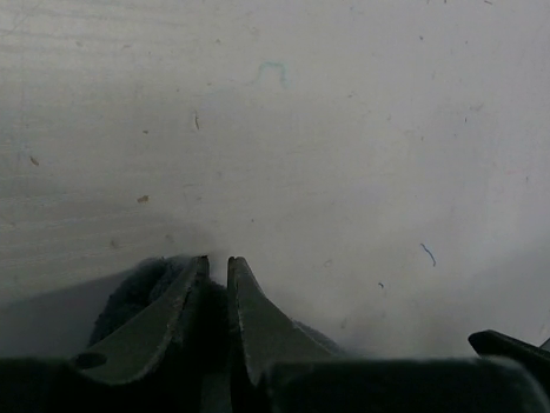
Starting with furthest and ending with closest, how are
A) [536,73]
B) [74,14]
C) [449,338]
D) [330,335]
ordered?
[536,73] > [449,338] > [330,335] > [74,14]

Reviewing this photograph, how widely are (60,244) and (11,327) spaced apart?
0.080 ft

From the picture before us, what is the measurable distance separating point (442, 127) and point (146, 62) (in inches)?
6.82

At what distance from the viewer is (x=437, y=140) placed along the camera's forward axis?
0.246m

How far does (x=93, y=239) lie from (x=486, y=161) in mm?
248

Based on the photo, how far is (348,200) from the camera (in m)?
0.202

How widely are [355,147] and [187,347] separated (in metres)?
0.126

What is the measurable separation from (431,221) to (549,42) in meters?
0.178

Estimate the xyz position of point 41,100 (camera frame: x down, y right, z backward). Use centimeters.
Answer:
(-2.7, -5.9, -11.0)

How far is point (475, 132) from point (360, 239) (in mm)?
114

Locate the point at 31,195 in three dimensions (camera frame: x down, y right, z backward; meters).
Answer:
(-0.003, -0.062, -0.113)

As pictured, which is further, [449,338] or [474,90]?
[449,338]

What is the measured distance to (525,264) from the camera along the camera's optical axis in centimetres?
37.3

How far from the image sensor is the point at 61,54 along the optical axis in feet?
0.365

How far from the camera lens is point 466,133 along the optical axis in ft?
0.877

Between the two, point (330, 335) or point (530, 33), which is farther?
point (530, 33)

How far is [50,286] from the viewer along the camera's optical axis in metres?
0.120

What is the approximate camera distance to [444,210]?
264 millimetres

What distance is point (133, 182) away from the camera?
0.132 metres

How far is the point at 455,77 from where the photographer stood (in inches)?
9.72

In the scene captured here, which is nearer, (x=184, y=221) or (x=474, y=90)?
(x=184, y=221)

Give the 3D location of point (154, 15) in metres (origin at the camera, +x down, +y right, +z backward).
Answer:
(-0.054, -0.034, -0.127)

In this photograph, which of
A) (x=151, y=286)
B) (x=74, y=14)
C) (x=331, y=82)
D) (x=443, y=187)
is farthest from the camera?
(x=443, y=187)
